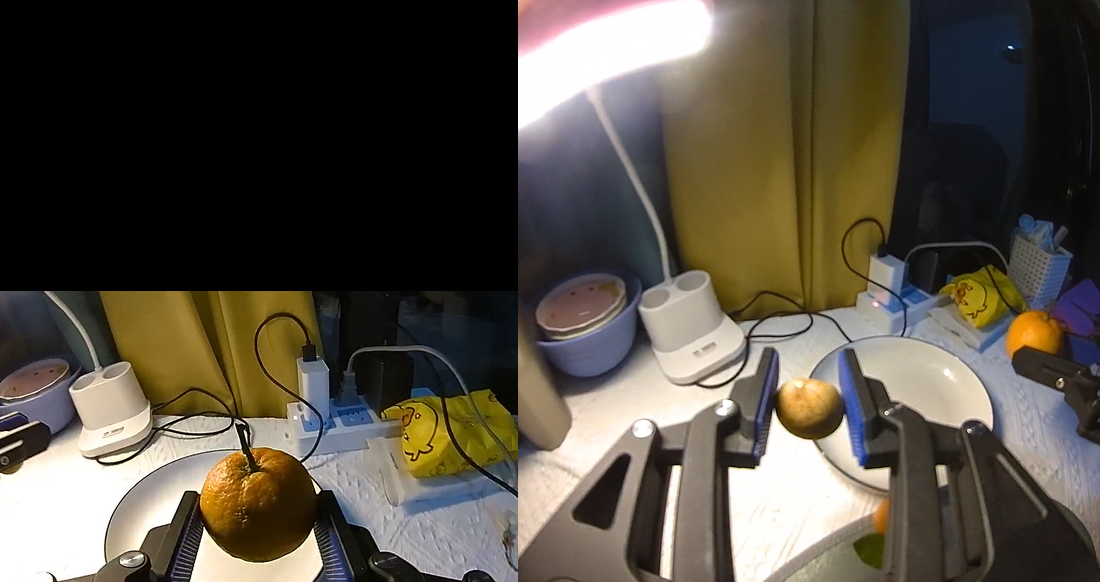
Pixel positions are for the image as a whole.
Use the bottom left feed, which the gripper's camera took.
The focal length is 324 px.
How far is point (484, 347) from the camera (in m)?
0.375
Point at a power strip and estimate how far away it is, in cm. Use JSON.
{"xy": [341, 422], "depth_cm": 33.5}
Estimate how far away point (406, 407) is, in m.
0.277
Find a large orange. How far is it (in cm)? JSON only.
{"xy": [257, 501], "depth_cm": 10.0}
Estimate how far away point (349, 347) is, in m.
0.383
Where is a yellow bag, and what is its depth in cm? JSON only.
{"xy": [456, 432], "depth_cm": 23.3}
